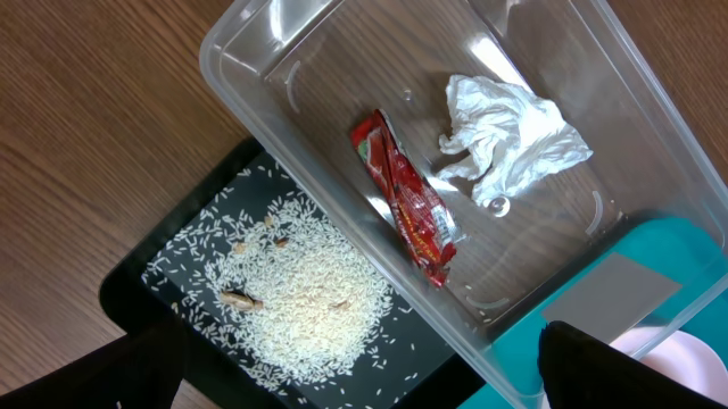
Query: For this image, determine the depth of the spot at pixel (x=269, y=106).
A. 5.8 centimeters B. 26.9 centimeters C. 12.5 centimeters D. 2.7 centimeters
Result: B
Query: Can you tell how far the black tray near (x=149, y=273) is from the camera?
A. 20.2 centimeters B. 13.5 centimeters C. 30.5 centimeters
Result: C
Query: Report the depth value at the spot at pixel (x=358, y=356).
A. 3.7 centimeters B. 7.7 centimeters C. 33.1 centimeters D. 16.0 centimeters
Result: C
